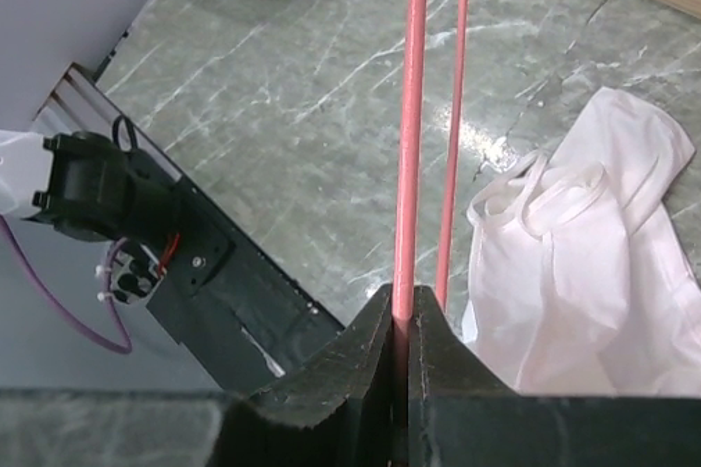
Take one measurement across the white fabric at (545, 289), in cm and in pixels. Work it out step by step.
Physical size ~ 16.3 cm
Endpoints: (466, 308), (682, 257)
Size in pixels = sqrt((682 - 466)**2 + (308 - 257)**2) = 222 px
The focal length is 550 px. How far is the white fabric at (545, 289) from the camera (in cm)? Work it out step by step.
Depth = focal length * physical size / size in pixels = 550 * 16.3 / 222 = 40.4 cm
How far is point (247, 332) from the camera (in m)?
0.512
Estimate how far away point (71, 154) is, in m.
0.450
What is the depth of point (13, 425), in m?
0.033
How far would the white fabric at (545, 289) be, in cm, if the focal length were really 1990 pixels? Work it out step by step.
Depth = focal length * physical size / size in pixels = 1990 * 16.3 / 222 = 146.1 cm
